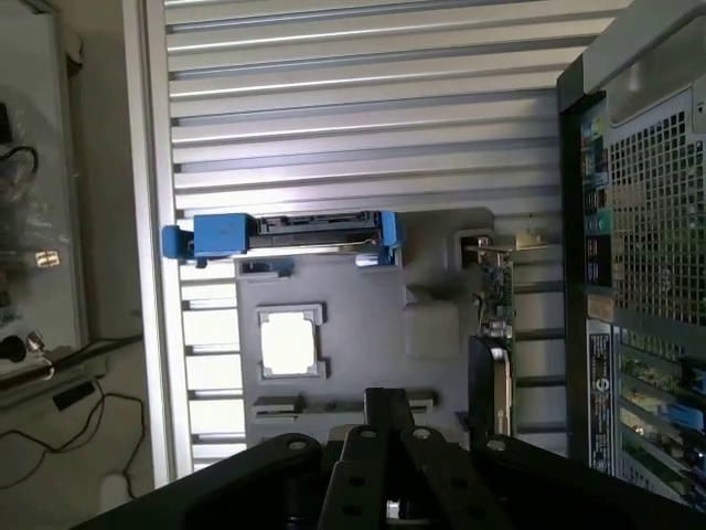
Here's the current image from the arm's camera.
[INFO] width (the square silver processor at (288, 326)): 4.6 cm
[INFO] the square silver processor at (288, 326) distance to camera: 35.5 cm
